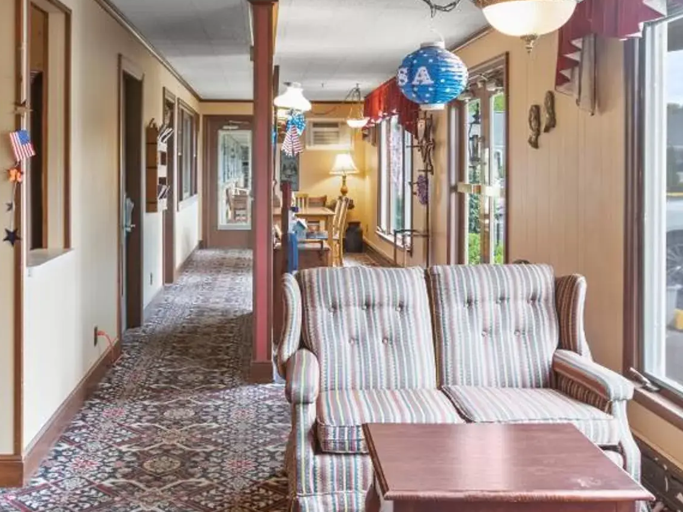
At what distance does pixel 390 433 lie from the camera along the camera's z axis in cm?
276

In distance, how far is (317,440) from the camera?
322 centimetres

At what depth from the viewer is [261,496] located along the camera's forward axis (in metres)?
3.67

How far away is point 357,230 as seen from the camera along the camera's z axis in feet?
44.7

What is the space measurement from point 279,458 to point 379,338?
871mm

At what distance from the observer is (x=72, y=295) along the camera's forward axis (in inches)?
187

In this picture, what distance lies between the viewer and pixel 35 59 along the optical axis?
454 cm

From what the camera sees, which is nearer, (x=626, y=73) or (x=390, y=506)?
(x=390, y=506)

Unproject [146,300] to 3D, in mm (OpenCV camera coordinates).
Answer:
(-1870, 397, 8015)

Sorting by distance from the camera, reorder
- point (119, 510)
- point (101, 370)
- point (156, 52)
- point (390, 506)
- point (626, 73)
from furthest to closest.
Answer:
point (156, 52), point (101, 370), point (626, 73), point (119, 510), point (390, 506)

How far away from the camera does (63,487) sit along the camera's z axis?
3.70 meters

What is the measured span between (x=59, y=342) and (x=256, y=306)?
4.98 feet

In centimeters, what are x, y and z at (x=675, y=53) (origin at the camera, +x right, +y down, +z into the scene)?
(151, -93, 387)

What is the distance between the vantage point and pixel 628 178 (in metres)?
4.12

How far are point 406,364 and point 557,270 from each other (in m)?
1.73

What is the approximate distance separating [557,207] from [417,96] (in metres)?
1.50

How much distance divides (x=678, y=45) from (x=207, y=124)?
1026 centimetres

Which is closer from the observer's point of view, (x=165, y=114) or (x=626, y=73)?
(x=626, y=73)

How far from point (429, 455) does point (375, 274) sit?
1.35 metres

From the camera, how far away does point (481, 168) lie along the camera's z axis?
24.6 feet

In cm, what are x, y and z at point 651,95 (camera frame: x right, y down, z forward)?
(145, -77, 403)

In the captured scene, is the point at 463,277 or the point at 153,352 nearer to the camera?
the point at 463,277

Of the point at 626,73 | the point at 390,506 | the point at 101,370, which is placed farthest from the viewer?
the point at 101,370
